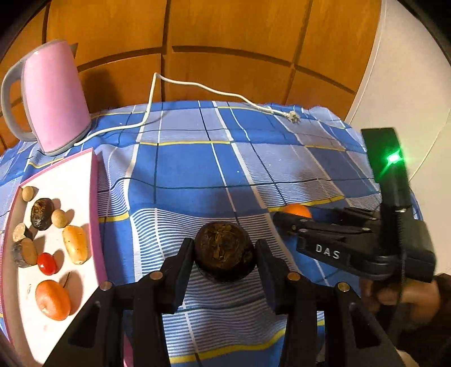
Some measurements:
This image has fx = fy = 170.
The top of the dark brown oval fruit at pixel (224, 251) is 72 millimetres above the work surface.
